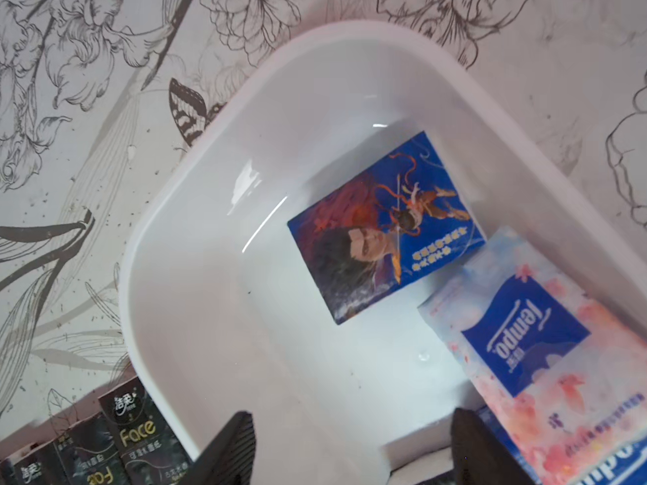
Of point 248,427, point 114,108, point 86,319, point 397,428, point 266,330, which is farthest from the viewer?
point 86,319

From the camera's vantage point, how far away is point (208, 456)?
3.10 inches

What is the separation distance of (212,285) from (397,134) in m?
0.128

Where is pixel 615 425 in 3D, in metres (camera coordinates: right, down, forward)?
(0.088, 0.052, 0.093)

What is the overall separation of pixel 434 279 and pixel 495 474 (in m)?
0.099

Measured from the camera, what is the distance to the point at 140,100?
21.9 cm

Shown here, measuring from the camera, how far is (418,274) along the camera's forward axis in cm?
13.6

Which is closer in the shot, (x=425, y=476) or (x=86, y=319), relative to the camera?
(x=425, y=476)

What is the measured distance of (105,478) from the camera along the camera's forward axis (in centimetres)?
21.9

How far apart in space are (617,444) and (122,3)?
315mm

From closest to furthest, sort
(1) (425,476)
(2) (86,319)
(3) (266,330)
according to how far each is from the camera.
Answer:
(1) (425,476) < (3) (266,330) < (2) (86,319)

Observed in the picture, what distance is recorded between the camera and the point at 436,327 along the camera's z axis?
5.35 inches

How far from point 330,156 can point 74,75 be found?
187 mm

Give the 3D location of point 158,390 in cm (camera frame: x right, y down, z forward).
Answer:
(-6.8, 5.8, 14.6)

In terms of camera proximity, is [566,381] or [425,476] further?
[425,476]

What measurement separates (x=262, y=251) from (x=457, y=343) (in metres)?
0.117

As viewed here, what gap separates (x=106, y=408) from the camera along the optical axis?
21.8cm

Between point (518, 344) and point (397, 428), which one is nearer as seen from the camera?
point (518, 344)

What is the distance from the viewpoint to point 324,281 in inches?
5.91

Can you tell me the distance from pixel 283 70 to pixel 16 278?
276 millimetres

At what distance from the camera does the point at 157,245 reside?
5.93 inches

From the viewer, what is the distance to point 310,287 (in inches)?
7.36

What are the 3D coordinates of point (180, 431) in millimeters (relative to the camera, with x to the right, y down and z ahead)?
(-58, 73, 144)
